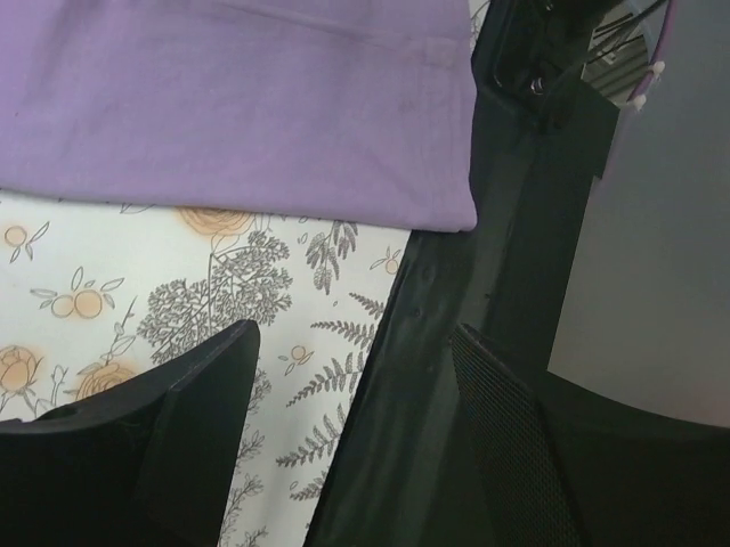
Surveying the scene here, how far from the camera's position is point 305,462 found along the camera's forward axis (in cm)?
23.3

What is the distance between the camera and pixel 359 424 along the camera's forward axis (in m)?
0.246

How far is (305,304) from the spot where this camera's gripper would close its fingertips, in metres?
0.095

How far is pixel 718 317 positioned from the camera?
370 millimetres

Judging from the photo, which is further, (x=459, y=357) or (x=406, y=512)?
(x=406, y=512)

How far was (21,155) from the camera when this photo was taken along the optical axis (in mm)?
197

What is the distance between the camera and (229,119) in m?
0.233

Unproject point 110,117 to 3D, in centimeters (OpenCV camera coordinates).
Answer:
(-11.8, -7.6, 21.2)

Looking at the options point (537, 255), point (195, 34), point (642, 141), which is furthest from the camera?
point (642, 141)

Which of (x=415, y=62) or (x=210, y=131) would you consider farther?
(x=415, y=62)

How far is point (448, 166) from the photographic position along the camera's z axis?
0.918 ft

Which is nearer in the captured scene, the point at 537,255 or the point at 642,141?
the point at 537,255

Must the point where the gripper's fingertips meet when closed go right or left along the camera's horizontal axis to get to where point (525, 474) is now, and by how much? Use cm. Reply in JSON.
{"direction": "right", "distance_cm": 3.3}

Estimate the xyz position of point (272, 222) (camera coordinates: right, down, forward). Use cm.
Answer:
(-4.5, -2.9, 23.7)

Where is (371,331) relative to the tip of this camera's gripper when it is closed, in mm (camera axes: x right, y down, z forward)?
(10, 12, 104)

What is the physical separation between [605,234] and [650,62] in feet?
0.527

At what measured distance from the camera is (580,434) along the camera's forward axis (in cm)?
6.4

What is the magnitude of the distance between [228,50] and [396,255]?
144mm

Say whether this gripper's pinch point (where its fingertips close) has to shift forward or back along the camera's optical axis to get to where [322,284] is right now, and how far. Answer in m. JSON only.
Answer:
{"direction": "forward", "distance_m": 0.096}

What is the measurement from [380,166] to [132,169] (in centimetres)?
13.2

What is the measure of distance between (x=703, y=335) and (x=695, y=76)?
226 mm

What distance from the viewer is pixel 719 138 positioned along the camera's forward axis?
0.394m

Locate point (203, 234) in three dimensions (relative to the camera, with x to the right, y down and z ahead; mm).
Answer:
(-76, -22, 224)

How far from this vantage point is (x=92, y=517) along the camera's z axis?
62mm

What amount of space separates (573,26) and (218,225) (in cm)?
28.9

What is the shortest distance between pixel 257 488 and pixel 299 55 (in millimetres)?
234

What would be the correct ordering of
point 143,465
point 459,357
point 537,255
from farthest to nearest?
1. point 537,255
2. point 459,357
3. point 143,465
